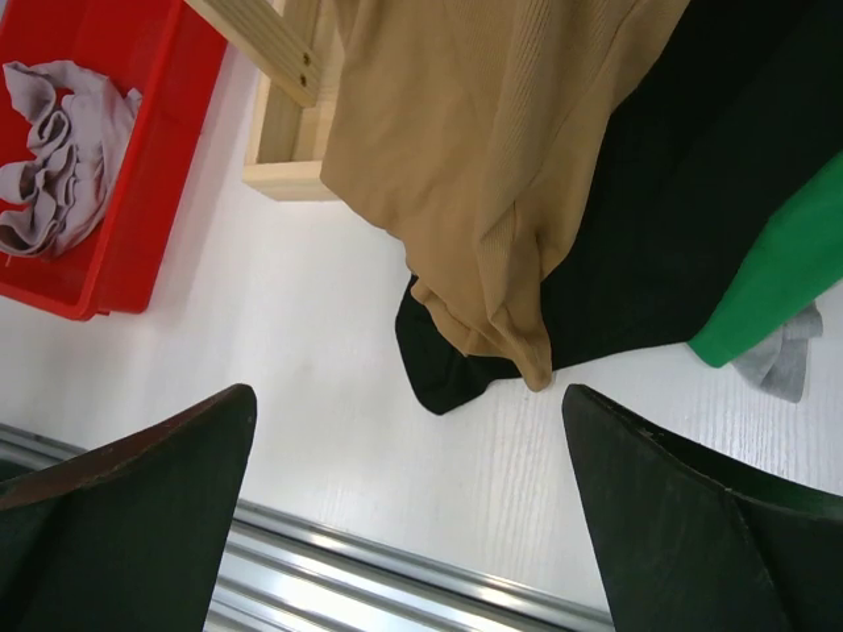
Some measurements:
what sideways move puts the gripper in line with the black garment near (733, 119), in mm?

Right: 133 millimetres

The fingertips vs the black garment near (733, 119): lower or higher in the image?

Lower

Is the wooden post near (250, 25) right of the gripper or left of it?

Left

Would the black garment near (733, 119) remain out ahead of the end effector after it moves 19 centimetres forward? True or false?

False

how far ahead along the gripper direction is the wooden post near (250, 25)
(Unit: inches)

14.3 inches

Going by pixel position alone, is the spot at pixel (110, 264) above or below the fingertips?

Above

